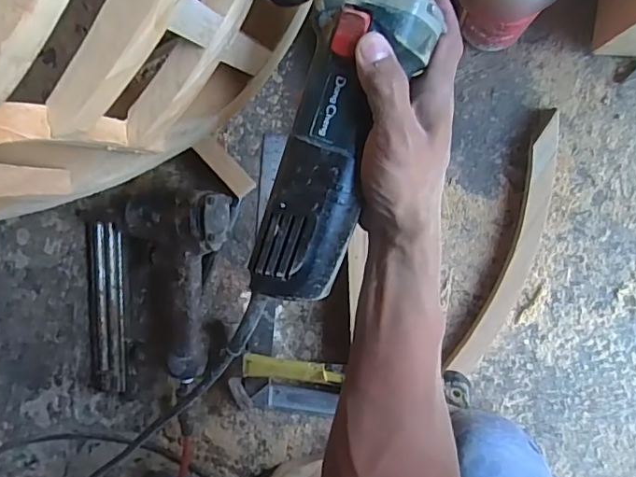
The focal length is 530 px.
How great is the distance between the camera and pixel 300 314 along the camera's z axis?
1.868 feet

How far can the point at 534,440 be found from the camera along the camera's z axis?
53.9 cm

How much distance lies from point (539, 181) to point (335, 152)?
0.27 metres

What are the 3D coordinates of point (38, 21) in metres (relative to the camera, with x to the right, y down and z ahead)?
(-0.109, -0.085, 0.209)

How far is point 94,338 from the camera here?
0.59 m

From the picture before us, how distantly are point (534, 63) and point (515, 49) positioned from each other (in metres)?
0.02

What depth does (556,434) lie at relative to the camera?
1.768 ft

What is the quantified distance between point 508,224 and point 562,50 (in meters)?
0.17

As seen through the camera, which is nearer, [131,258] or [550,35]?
[550,35]

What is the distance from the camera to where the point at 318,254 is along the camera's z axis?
1.103 ft

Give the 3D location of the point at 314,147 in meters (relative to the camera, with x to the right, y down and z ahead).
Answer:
(-0.002, -0.056, 0.325)

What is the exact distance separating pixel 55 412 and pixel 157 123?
426mm

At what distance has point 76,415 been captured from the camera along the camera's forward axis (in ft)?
2.01

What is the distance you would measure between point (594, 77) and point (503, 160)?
0.372 feet

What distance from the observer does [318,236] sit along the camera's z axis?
0.33 m

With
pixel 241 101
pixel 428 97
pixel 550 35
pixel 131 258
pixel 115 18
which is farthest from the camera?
pixel 131 258

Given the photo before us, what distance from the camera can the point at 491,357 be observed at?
54.3 cm

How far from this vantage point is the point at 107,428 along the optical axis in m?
0.61

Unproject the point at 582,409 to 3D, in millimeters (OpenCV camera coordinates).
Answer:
(271, 175, 533)

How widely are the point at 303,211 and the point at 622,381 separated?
40.3cm

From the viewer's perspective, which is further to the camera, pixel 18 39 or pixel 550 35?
pixel 550 35

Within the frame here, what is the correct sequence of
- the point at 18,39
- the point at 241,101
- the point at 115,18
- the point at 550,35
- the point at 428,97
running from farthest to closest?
1. the point at 550,35
2. the point at 241,101
3. the point at 428,97
4. the point at 115,18
5. the point at 18,39
